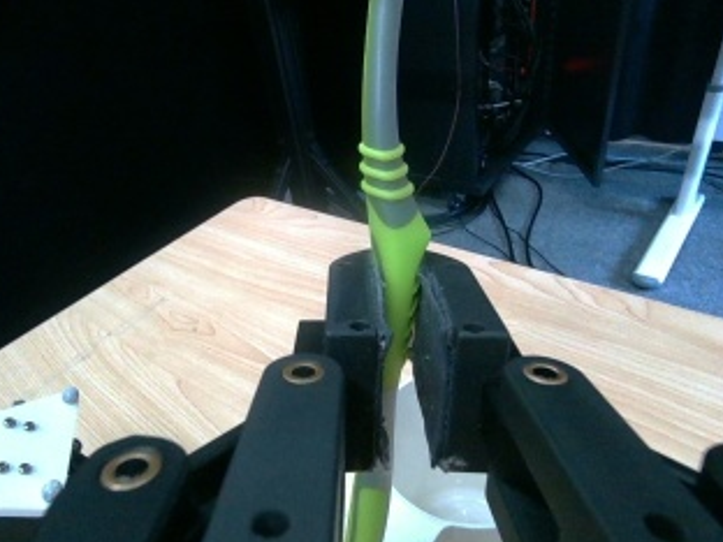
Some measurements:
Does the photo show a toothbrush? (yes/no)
Yes.
